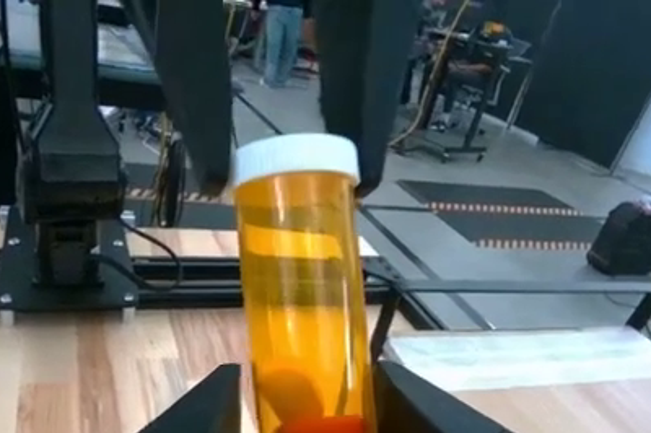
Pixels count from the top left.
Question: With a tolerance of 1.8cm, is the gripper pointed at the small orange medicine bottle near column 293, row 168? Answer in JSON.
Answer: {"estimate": false}

